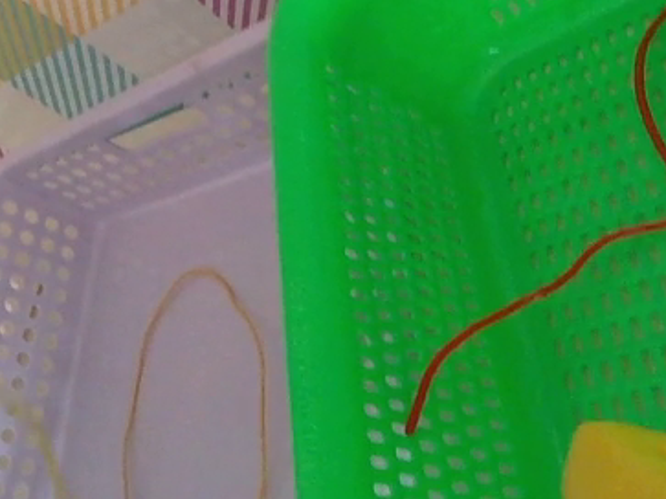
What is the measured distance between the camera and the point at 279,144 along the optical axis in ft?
0.828

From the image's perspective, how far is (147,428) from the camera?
384 millimetres

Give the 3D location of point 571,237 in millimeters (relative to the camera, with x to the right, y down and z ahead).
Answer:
(87, -5, 284)

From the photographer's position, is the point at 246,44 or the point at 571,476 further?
the point at 246,44

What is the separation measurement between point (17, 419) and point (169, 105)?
8.05 inches

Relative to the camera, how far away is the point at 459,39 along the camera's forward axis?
31.4 centimetres

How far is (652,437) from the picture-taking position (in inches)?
3.62

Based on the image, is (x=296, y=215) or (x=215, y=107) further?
(x=215, y=107)

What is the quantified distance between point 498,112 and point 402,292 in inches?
4.35

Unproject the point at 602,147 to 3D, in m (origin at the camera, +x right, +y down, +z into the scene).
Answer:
(0.101, -0.039, 0.288)

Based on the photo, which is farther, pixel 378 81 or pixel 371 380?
pixel 378 81

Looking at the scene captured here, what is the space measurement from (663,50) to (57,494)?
1.232 feet

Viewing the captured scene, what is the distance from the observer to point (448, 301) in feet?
0.883

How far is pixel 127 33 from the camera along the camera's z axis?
425 mm

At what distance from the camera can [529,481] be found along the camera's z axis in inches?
10.03

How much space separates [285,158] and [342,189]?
22mm

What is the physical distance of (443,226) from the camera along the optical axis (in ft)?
0.943
